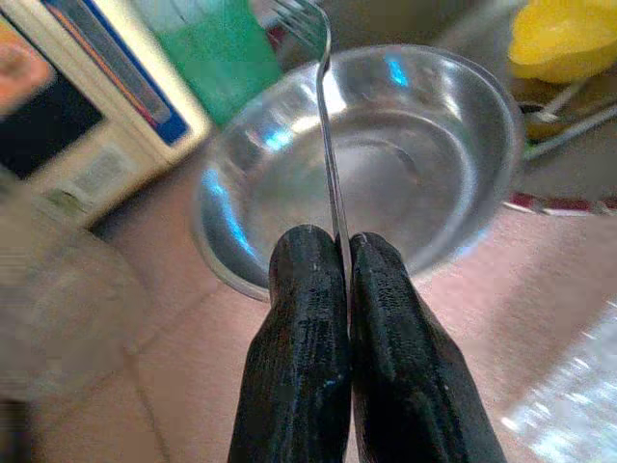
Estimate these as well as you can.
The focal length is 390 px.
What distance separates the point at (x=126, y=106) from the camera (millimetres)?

217

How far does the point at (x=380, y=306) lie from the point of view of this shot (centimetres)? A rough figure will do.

7

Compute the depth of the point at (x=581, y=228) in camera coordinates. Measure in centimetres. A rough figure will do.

17

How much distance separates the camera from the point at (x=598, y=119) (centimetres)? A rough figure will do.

36

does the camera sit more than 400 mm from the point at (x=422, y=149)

Nope.

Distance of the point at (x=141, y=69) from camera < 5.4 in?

Nope.

